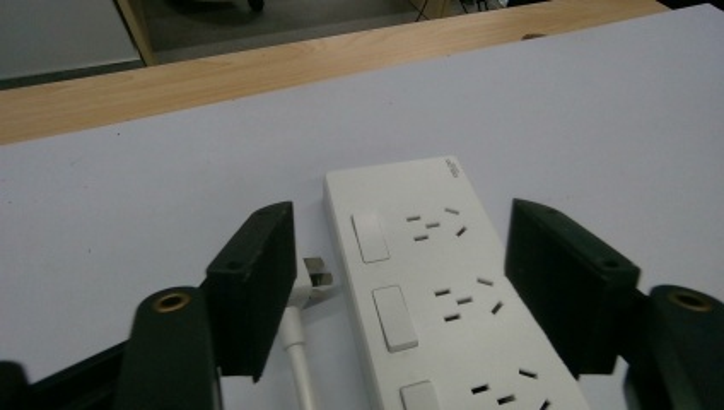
(1) How far back from the lens is the plug at (315, 275)? Answer in a sentence.
Solution: The distance between the lens and the plug at (315, 275) is 185mm.
(2) From the camera, how far is the surface at (543, 354)? Answer in a sentence.
Solution: Looking through the camera, the surface at (543, 354) is about 164mm away.
(3) Check whether the surface at (219, 158) lies at a greater depth than the surface at (361, 72). Write 1 for yes and 0 for no.
Solution: 0
(4) Checking: how far is the surface at (231, 77) from my camera right now? Answer in a sentence.
Solution: From where the picture was taken, the surface at (231, 77) is about 338mm away.
(5) Between the surface at (567, 135) and the surface at (663, 65), which is nearer the lens? Answer in a sentence.
Solution: Looking at the surface at (663, 65) and the surface at (567, 135), what sits nearer the lens is the surface at (567, 135).
(6) How much is the distance from the plug at (315, 275) to the surface at (330, 322)? Answer in a sentence.
Solution: In the real scene, the plug at (315, 275) and the surface at (330, 322) are separated by 27mm, point to point.
